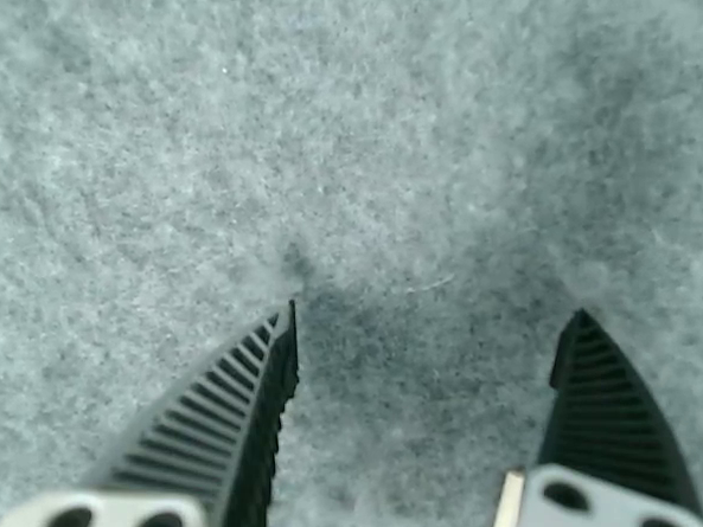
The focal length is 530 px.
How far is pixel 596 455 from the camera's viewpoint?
0.080 meters

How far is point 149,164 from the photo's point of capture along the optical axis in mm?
120

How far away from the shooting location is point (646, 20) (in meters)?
0.115

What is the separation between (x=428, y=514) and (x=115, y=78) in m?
0.131

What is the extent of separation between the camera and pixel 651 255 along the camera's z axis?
5.03 inches

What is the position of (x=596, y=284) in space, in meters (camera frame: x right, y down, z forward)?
(0.059, 0.005, 0.129)

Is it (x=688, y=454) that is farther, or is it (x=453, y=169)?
(x=688, y=454)

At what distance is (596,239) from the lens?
12.6 centimetres

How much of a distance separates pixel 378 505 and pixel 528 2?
0.413 feet

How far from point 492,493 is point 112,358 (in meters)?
0.103

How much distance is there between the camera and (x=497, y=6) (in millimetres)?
113

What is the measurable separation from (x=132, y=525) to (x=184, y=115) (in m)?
0.082

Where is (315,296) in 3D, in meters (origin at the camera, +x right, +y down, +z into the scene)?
(-0.009, 0.008, 0.128)

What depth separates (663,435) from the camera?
0.272 ft

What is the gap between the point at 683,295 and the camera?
0.131 meters

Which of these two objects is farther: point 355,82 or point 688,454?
point 688,454

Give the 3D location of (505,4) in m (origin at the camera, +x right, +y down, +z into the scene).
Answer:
(0.033, -0.055, 0.113)

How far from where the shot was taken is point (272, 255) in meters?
0.126

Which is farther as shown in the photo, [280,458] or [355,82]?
[280,458]

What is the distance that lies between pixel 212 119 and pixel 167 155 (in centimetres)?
1.3
